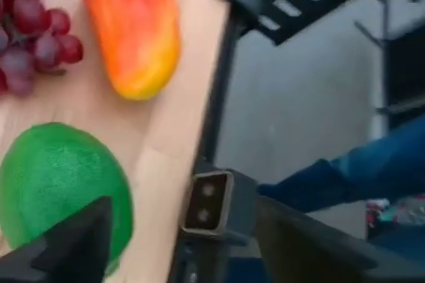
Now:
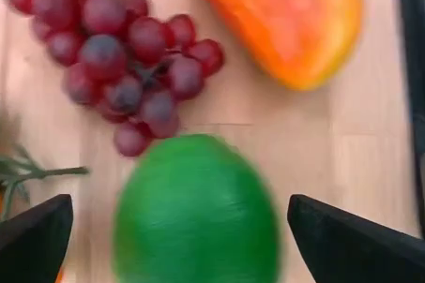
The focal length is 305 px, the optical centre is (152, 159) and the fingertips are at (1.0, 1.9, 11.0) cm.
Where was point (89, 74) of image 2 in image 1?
out of view
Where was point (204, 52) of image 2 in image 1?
[68, 43]
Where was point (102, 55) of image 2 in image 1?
out of view
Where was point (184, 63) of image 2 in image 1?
[49, 40]
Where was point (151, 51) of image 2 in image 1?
[28, 22]
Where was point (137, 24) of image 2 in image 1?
out of view
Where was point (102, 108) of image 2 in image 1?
out of view
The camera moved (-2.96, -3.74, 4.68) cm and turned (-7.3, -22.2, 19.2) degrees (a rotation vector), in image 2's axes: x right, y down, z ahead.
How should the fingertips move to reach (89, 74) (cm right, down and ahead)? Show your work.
Match in image 1: out of view, so can't triangulate
Estimated depth ≈ 13.2 cm
Right of the camera = (x - centre x) · depth / focal length = (89 - 152) · 13.2 / 305 = -2.7 cm
Down from the camera = (y - centre y) · depth / focal length = (74 - 159) · 13.2 / 305 = -3.7 cm
Offset = (right, down, depth) - fingertips = (-2.7, -3.7, 13.2) - (1.0, 1.9, 11.0) = (-3.7, -5.6, 2.2) cm
Between the fingers? no
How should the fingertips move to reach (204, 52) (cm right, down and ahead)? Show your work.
Match in image 1: (68, 43)
Lens distortion: small
With the camera's turn undone = (68, 43) rotated by (7.3, 22.2, -19.2) degrees = (145, 19)
Disparity in x = 145 - 204 = -59 px
Pixels from centre = 145 - 152 = -7 px
Depth = (focal length · move right - pixels from centre · move ahead) / disparity = (305 · (-2.96) - (-7) · 4.68) / (-59) = (-902.8 - (-32.76)) / (-59) = -870.04 / (-59) = 14.7 cm
Right of the camera = (x - centre x) · depth / focal length = (204 - 152) · 14.7 / 305 = 2.5 cm
Down from the camera = (y - centre y) · depth / focal length = (52 - 159) · 14.7 / 305 = -5.2 cm
Offset = (right, down, depth) - fingertips = (2.5, -5.2, 14.7) - (1.0, 1.9, 11.0) = (1.5, -7.1, 3.7) cm
Between the fingers? no
